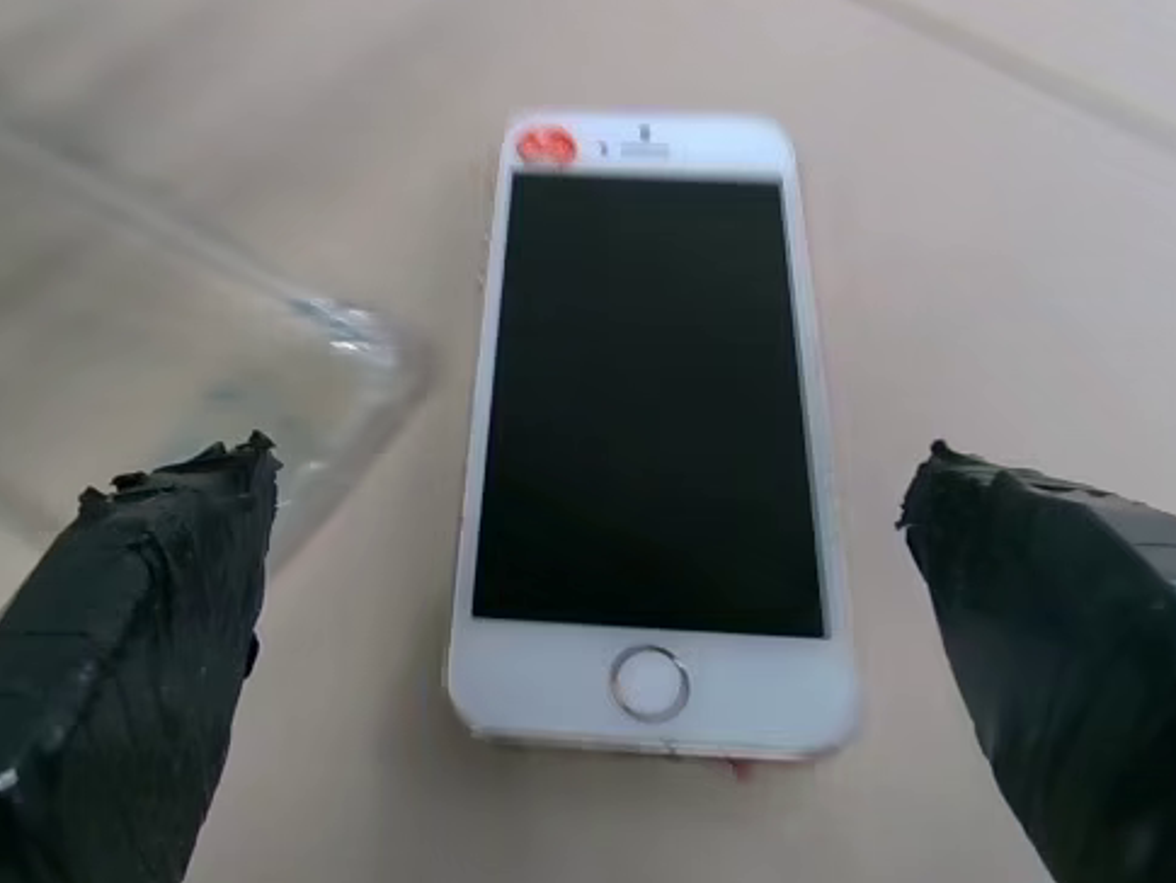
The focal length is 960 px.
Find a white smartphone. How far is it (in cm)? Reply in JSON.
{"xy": [648, 430], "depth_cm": 14.7}
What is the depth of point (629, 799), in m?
0.12
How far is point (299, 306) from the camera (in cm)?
16.3
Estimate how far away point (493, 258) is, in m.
0.16
